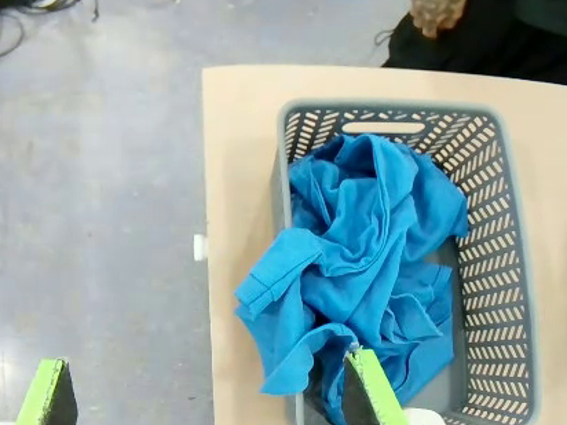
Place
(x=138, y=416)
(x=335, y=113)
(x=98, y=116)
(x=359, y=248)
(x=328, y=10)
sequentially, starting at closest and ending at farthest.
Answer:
(x=359, y=248) → (x=335, y=113) → (x=138, y=416) → (x=98, y=116) → (x=328, y=10)

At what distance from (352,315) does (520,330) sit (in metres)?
0.165

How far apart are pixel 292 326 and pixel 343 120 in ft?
0.641

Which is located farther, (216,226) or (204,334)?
(204,334)

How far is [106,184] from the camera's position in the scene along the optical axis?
136.2 centimetres

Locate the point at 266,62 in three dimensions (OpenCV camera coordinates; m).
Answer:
(-0.049, -0.475, 1.530)

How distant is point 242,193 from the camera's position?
1.705ft

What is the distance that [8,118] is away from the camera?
1.378 m

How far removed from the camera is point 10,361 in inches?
47.08

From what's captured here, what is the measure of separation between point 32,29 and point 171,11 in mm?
488

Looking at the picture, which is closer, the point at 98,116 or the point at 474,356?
the point at 474,356

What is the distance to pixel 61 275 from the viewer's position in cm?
127.9

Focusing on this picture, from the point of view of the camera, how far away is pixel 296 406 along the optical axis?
0.364 m

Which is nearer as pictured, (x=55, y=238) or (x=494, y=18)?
(x=494, y=18)

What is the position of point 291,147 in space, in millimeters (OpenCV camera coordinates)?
(8, -65, 499)

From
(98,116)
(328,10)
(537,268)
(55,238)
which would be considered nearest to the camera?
(537,268)

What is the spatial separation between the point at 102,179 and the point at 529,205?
3.771ft

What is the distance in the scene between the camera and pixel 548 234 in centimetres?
56.7

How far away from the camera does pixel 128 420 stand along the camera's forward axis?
3.952 ft

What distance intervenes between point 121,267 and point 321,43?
0.949 metres

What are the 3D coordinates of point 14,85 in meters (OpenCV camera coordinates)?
(-0.860, -0.418, 1.410)

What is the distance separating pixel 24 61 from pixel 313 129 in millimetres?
1375

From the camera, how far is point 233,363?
47.4 centimetres
